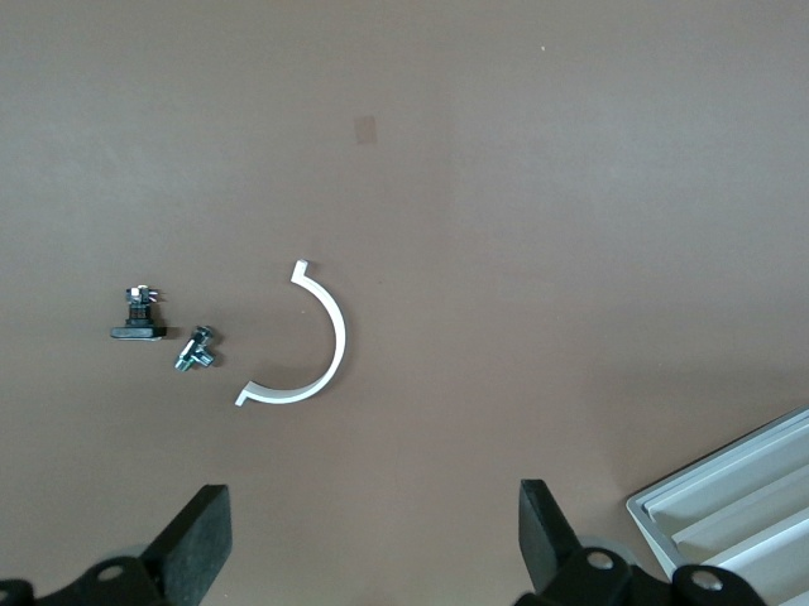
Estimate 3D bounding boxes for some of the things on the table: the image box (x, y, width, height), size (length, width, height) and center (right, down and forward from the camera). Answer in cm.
1. white curved plastic part: [235, 259, 111, 148]; [19.1, 9.4, 1.6]; [-12.2, 5.4, 59.4] cm

